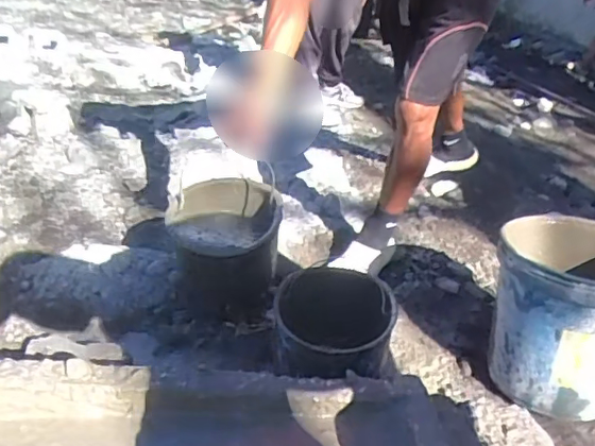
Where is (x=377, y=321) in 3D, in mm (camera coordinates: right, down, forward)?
(149, 182, 1110)

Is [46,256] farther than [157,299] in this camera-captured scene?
Yes

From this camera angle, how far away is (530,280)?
3.699 feet

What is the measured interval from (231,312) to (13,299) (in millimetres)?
538

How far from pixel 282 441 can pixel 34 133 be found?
6.403 feet

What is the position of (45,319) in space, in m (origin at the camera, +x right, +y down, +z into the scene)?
(-0.565, 0.215, 1.350)

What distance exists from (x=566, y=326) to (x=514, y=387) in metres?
0.203

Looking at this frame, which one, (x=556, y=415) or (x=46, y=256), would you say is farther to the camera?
(x=46, y=256)

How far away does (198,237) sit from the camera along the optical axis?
1.157 meters

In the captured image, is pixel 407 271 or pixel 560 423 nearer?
pixel 560 423

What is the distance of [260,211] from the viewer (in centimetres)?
137.6

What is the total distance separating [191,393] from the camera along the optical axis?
88.4 centimetres

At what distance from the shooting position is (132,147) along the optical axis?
245.9 cm

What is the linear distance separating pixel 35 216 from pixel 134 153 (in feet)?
2.070

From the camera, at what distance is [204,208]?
133.3cm

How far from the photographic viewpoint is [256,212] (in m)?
1.388

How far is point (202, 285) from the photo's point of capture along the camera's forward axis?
1244 mm

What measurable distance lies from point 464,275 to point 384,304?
0.652 metres

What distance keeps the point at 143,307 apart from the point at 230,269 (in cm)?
31.8

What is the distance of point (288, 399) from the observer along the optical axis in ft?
3.054

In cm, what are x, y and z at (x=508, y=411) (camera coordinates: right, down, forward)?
(37.4, 33.4, 106.3)

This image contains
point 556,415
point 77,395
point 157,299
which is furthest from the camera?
point 157,299

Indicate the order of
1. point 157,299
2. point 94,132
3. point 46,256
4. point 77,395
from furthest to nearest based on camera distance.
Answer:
point 94,132
point 46,256
point 157,299
point 77,395
